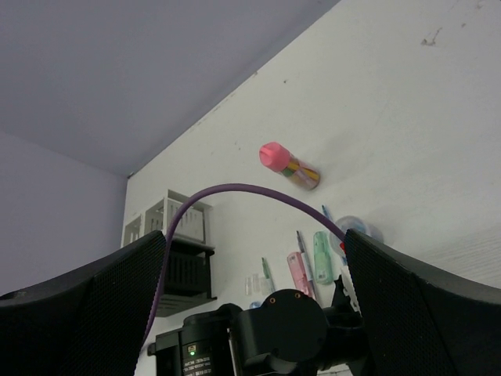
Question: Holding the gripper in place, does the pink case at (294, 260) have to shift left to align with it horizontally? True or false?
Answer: true

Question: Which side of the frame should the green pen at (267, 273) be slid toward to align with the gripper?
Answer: left

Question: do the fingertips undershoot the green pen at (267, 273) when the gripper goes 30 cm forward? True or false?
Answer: false

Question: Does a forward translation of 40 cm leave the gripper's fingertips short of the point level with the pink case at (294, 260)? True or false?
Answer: false

